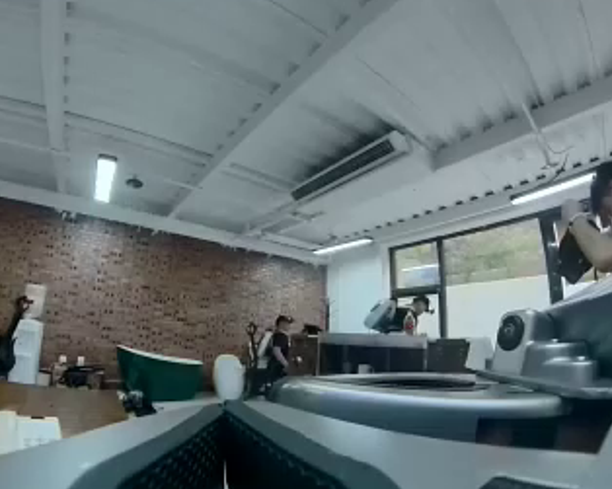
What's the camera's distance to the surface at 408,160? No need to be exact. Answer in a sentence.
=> From the viewpoint of this photo, the surface at 408,160 is 2.5 m away.
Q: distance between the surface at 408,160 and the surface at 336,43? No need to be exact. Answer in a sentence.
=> As the crow flies, the surface at 408,160 to the surface at 336,43 is 1.2 m.
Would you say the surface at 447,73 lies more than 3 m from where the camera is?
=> no
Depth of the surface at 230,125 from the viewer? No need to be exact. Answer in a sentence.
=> Along the camera's viewing axis, the surface at 230,125 is 2.4 m out.
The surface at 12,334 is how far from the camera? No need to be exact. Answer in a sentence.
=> In camera coordinates, the surface at 12,334 has a depth of 1.8 m.
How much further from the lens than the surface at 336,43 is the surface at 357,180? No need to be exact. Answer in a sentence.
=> The camera's distance to the surface at 357,180 is greater than its distance to the surface at 336,43 by 1.2 m.
